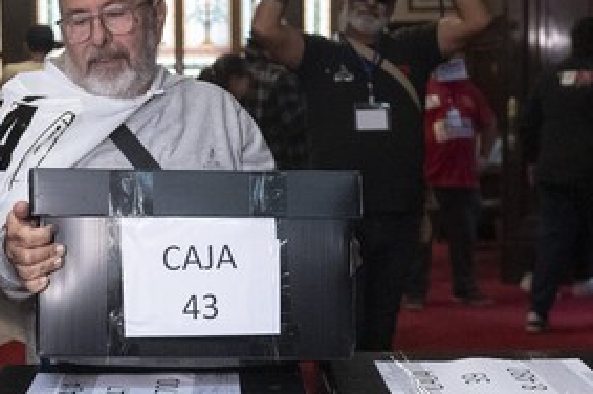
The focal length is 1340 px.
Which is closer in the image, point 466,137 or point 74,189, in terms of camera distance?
point 74,189

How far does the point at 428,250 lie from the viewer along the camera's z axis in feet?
23.0

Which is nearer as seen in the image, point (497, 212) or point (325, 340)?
point (325, 340)

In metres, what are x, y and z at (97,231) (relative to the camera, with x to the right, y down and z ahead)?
(-0.23, 0.04, 1.54)

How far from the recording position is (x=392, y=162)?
354 centimetres

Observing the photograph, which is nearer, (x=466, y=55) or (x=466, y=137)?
(x=466, y=137)

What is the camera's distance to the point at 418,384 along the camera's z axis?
157 centimetres

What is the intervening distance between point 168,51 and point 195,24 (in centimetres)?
35

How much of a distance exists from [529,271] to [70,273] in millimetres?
6182

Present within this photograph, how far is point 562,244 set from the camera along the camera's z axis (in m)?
6.03

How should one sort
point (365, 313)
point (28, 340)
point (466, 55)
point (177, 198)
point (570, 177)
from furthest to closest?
point (466, 55)
point (570, 177)
point (365, 313)
point (28, 340)
point (177, 198)

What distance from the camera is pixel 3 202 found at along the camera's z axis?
200 centimetres

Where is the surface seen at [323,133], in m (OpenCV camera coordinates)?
(0.07, -0.17, 3.54)

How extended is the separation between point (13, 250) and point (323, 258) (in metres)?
0.37

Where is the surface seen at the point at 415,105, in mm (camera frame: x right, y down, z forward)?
(315, -241, 3603)

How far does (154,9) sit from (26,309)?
1.80ft

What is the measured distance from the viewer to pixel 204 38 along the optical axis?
11537 millimetres

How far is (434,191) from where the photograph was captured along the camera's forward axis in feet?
22.7

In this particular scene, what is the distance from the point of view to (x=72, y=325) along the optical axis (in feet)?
5.05

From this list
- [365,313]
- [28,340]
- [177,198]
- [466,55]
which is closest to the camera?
[177,198]

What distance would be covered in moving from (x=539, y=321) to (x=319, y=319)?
4629 millimetres

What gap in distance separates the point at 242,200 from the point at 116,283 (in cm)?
17

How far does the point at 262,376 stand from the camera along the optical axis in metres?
1.61
